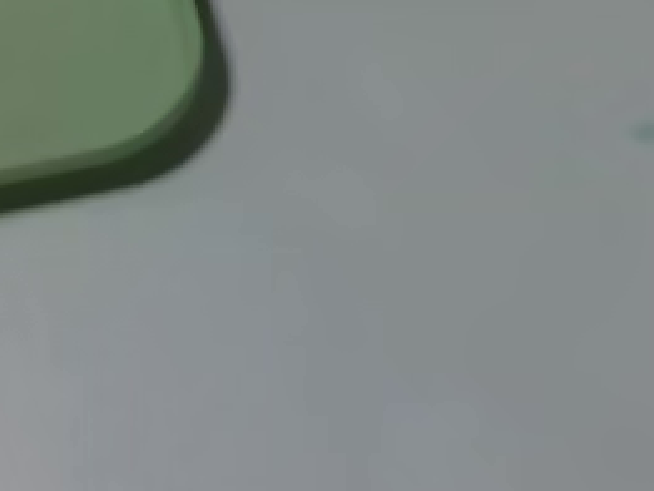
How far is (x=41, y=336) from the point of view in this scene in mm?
376

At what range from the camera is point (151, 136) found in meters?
0.394

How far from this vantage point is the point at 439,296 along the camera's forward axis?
382 mm

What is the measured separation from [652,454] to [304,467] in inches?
3.26

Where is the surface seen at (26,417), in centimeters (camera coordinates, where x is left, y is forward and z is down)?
(7.1, 36.7, 4.0)

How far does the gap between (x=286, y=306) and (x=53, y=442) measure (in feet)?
0.210

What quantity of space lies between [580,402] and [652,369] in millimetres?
20

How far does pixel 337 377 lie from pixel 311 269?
1.17 inches

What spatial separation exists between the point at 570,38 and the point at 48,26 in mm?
142

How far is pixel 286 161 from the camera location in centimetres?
39.9

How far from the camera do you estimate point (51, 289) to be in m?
0.382

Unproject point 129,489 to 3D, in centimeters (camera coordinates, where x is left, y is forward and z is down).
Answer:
(4.6, 35.9, 5.6)

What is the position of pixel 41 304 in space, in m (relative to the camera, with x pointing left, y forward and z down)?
(0.070, 0.380, 0.014)

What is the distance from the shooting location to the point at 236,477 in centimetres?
36.0

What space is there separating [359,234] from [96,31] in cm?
9.1

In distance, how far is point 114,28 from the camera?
1.344 ft

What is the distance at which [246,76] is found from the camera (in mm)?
411

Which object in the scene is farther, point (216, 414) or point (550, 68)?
point (550, 68)

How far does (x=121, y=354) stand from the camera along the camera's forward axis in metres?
0.374
